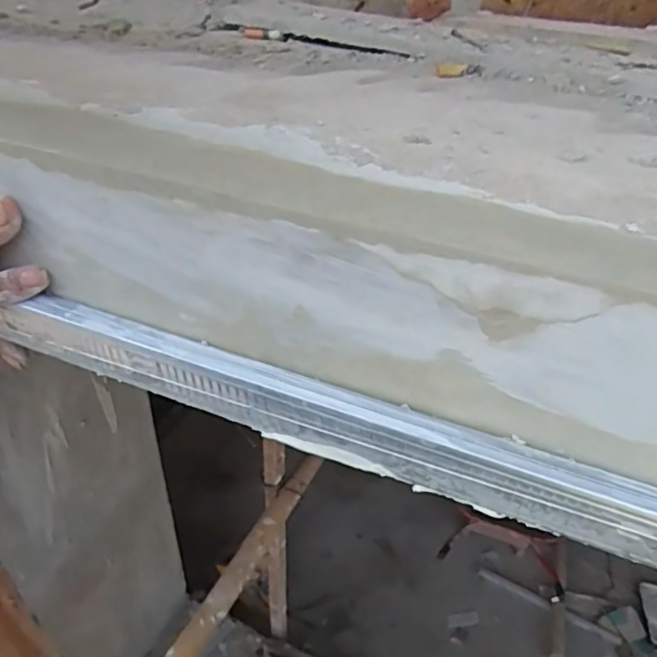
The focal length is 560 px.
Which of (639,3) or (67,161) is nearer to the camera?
(67,161)

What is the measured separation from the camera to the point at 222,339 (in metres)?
0.30

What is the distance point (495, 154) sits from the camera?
329 millimetres

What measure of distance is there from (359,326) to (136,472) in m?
2.03

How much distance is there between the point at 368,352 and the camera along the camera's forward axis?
265mm

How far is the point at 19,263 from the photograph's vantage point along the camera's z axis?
1.061 feet

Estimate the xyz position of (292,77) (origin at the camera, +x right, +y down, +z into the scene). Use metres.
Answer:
(-0.027, -0.192, 0.452)

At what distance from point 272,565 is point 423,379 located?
7.165 ft

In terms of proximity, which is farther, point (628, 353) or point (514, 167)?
point (514, 167)

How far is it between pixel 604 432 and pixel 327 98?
0.30m

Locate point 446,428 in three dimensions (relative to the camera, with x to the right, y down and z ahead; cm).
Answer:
(5.6, 4.7, 25.8)

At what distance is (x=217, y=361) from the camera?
0.971 ft

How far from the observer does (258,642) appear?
2382mm

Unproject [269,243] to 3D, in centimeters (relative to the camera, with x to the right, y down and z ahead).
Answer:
(-2.5, -3.7, 25.2)

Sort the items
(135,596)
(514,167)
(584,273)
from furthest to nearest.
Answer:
(135,596)
(514,167)
(584,273)

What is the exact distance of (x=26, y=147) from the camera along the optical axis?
0.925 feet

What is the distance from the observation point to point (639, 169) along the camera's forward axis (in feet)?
1.07

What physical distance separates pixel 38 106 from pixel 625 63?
1.497ft

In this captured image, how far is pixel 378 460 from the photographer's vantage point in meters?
0.27

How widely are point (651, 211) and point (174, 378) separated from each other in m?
0.26

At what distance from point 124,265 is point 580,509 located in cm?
25.1

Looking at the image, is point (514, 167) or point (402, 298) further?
point (514, 167)

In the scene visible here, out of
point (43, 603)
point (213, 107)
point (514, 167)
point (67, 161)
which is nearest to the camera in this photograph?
point (67, 161)
